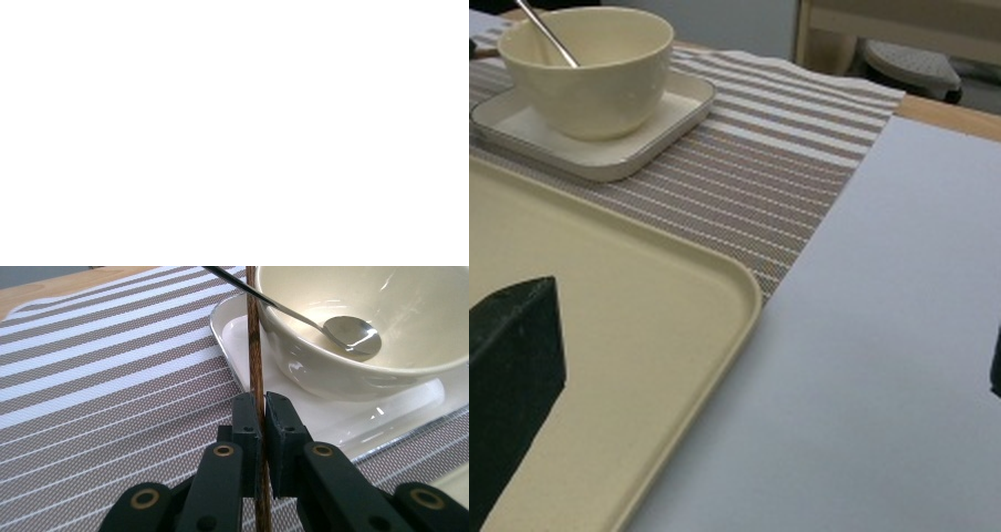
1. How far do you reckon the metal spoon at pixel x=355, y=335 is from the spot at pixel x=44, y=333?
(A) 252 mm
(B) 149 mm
A
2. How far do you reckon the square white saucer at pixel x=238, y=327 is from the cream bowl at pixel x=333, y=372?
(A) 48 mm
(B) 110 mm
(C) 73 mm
B
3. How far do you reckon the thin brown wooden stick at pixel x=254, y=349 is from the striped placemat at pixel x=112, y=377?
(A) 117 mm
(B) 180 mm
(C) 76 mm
A
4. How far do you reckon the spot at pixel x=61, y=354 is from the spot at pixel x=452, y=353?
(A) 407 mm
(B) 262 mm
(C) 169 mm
B
